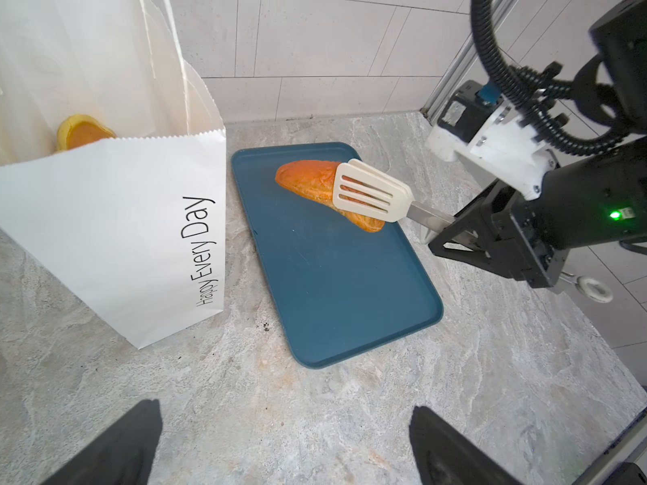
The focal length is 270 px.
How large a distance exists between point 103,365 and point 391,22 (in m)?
0.727

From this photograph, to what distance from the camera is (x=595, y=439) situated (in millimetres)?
456

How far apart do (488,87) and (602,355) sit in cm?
58.2

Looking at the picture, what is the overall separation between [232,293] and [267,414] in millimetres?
152

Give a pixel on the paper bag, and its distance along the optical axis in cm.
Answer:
(112, 235), 14.9 cm

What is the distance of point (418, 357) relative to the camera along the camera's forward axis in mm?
423

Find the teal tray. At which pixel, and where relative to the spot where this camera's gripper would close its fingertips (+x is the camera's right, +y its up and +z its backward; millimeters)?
(353,294), offset (56, -22, -343)

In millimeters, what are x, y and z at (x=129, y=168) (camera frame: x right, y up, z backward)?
(-97, 35, -125)

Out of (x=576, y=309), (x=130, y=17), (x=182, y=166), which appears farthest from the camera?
(x=576, y=309)

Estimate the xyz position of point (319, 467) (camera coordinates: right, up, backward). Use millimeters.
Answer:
(-6, -245, -308)

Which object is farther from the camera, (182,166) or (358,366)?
(358,366)

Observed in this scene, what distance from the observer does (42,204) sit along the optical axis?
11.1 centimetres

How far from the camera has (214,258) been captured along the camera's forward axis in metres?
0.233

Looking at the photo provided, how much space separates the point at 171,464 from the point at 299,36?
0.635 metres

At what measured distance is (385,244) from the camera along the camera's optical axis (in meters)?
0.506

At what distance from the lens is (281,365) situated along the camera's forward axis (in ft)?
1.140

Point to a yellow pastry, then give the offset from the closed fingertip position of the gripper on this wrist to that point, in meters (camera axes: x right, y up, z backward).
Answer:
[82, 132], offset (-0.226, 0.158, -0.155)

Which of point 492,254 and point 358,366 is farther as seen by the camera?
point 358,366

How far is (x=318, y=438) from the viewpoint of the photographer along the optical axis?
0.321 m

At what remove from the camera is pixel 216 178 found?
0.528 ft
